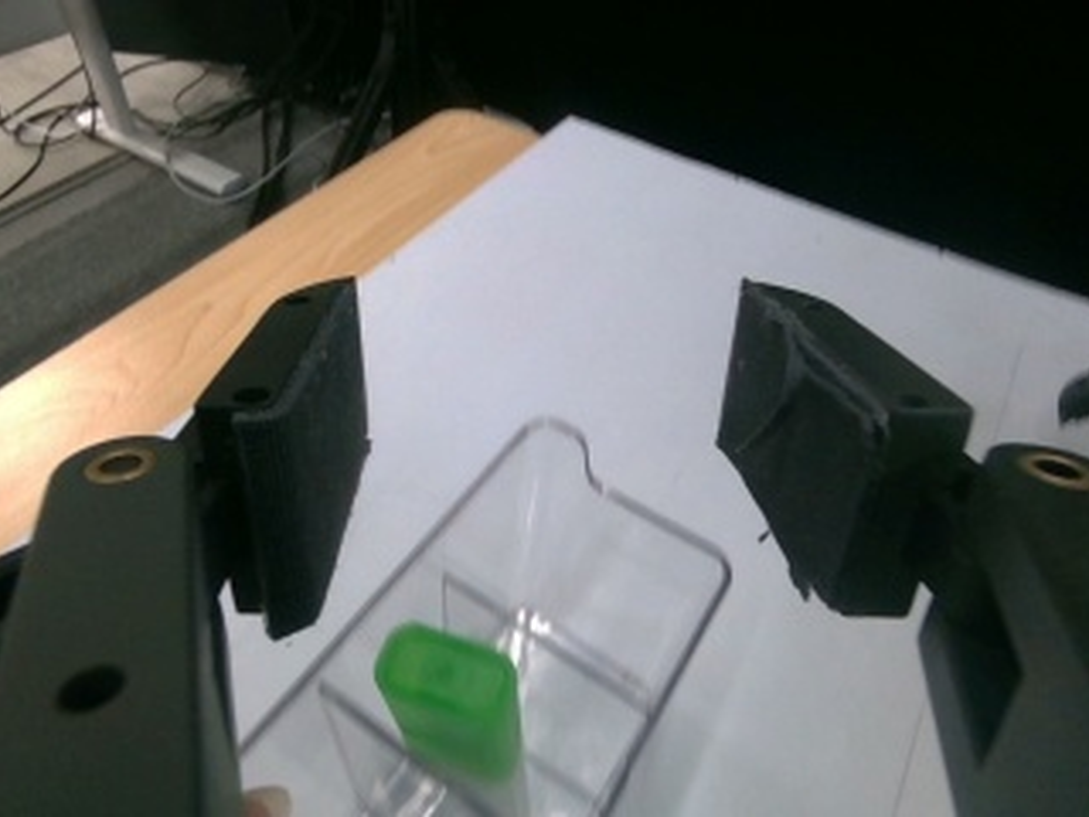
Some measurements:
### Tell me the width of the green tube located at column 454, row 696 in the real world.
1.2 inches

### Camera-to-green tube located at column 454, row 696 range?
5.1 inches

